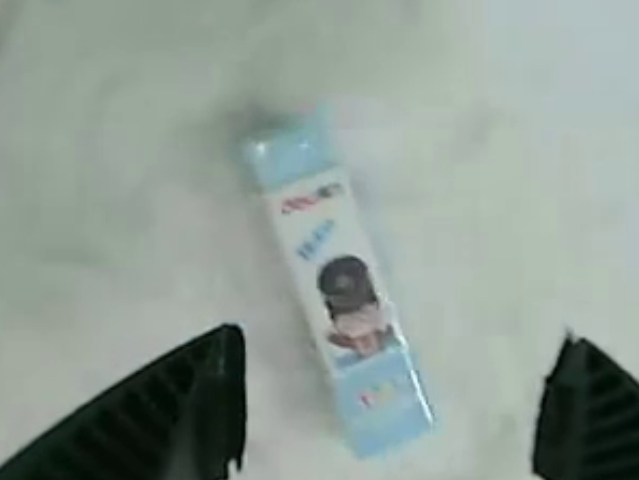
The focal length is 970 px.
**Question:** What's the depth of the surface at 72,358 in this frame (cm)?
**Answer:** Estimated at 18.2 centimetres.

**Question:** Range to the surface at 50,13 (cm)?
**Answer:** 17.9 centimetres or so.

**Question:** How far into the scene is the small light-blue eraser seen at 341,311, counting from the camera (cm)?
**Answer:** About 17.8 centimetres.

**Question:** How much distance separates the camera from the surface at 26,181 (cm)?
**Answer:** Approximately 18.0 centimetres.

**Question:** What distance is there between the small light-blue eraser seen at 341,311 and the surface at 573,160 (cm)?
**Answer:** I'd say 5.8 centimetres.

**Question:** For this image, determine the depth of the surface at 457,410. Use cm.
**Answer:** 19.4 centimetres or so.

